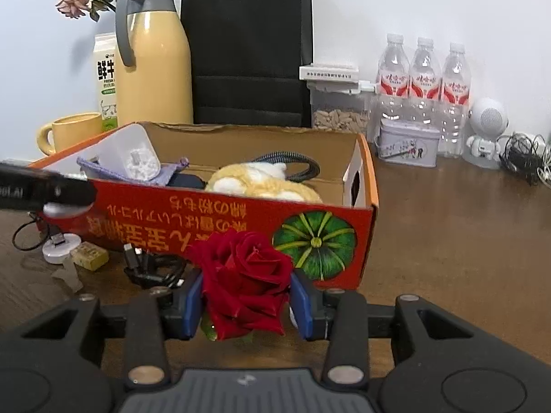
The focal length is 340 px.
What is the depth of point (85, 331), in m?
0.070
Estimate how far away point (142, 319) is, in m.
0.078
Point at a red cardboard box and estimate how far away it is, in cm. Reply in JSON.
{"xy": [326, 237], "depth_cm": 22.5}
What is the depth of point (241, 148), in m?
0.458
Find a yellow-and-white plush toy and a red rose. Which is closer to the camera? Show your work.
Yellow-and-white plush toy: at (255, 180), depth ≈ 26.7 cm
Red rose: at (245, 275), depth ≈ 12.7 cm
Compare the depths: 12.7 < 26.7
Answer: red rose
